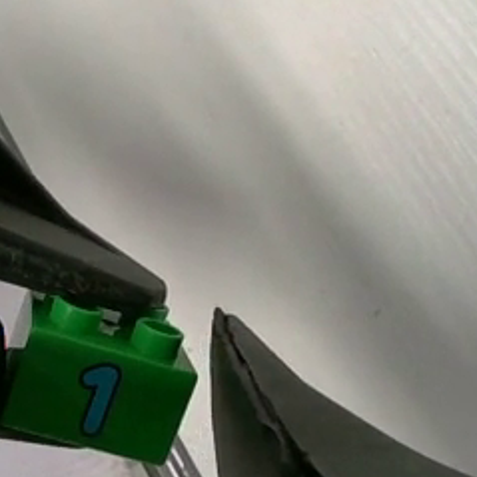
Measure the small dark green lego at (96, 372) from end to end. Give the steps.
Actual size ≈ 3.3 cm
Edges: (12, 354), (189, 393)
Size in pixels = √((189 − 12)² + (393 − 354)²) = 181 px
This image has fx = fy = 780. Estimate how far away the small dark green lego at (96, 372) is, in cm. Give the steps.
Depth = focal length × actual size / size in pixels = 780 × 3.3 / 181 = 14.2 cm
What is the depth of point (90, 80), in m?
0.377
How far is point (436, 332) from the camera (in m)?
0.278
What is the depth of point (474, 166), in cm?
25.6
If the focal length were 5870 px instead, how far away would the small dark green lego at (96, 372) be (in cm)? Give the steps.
Depth = focal length × actual size / size in pixels = 5870 × 3.3 / 181 = 107.0 cm
